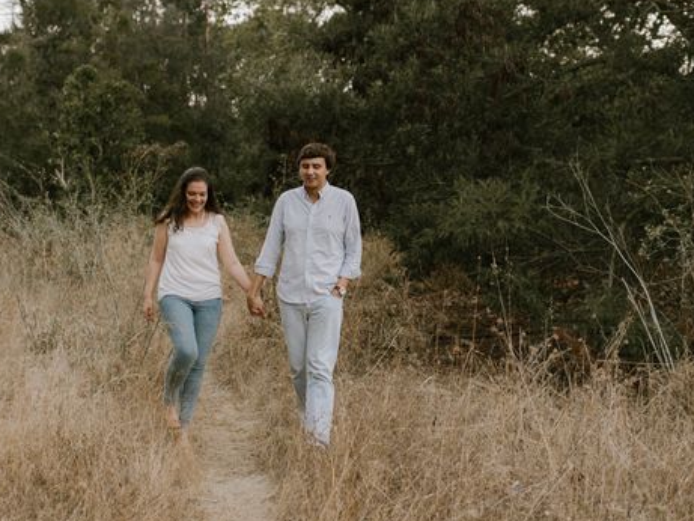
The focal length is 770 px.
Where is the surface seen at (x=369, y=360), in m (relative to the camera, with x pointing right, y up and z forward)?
(0.19, -0.83, 6.50)

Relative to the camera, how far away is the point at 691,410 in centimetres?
486

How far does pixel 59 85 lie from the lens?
20.3 metres

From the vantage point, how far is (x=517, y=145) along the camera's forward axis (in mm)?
7873

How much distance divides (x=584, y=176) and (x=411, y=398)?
315cm

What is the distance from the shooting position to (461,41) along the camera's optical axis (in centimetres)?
756

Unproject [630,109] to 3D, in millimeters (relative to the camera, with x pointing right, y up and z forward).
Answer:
(2744, 1472, 7549)

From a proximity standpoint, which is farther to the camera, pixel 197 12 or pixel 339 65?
pixel 197 12

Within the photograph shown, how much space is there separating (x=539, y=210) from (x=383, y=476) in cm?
384

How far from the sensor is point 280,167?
8781 mm

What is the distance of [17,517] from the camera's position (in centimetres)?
347

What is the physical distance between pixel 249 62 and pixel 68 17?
653 cm

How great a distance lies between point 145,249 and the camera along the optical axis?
31.9 feet

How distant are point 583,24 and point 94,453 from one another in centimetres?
611

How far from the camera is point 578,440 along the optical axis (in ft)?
13.9

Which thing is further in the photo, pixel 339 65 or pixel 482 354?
pixel 339 65

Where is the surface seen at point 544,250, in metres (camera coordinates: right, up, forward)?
(1.85, 0.10, 7.32)

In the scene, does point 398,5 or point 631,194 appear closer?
point 631,194

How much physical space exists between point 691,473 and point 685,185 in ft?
9.79

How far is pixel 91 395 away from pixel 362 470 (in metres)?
2.14

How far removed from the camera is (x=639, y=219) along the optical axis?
7.16 meters

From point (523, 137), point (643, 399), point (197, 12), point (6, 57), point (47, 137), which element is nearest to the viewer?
point (643, 399)

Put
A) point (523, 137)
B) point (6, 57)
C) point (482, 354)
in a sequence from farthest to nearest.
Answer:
point (6, 57)
point (523, 137)
point (482, 354)
